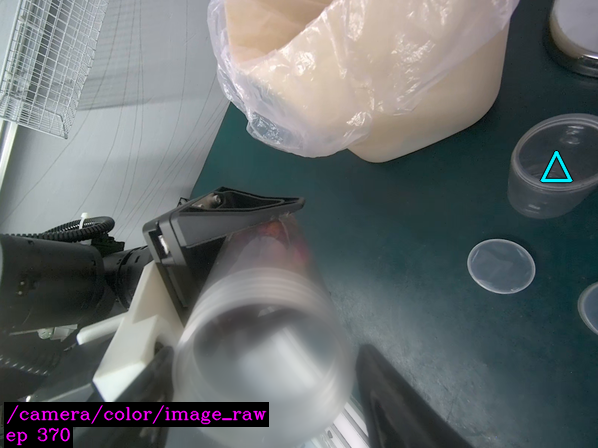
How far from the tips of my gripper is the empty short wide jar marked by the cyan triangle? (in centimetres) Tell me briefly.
I'd put it at 27.6 cm.
